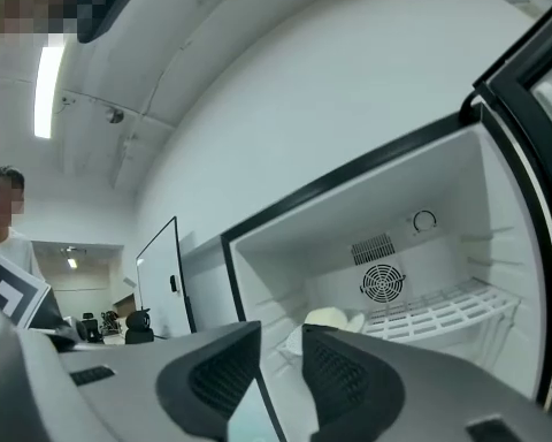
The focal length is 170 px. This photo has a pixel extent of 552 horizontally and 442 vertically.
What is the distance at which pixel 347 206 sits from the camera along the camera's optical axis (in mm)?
223

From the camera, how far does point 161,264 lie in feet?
4.000

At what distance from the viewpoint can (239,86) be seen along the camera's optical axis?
1172 mm

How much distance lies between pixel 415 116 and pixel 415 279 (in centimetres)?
62.3

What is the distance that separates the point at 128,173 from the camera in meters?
2.182

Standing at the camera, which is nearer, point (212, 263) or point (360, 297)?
point (360, 297)

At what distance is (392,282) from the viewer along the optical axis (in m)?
0.290

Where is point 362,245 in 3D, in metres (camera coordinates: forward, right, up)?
(0.343, 0.185, -0.050)

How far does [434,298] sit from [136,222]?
331.5 centimetres

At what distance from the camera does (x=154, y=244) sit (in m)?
1.349

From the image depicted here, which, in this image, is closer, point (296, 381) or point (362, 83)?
point (296, 381)

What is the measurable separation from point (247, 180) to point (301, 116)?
0.432 meters

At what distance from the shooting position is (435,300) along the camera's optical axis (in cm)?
22.0

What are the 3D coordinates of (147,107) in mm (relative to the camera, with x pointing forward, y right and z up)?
(1444, -1337, 1216)

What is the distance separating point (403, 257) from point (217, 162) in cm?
117.0

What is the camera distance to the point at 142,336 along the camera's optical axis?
0.913m

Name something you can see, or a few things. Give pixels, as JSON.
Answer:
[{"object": "plate", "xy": [328, 321]}]

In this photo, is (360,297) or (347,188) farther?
(360,297)
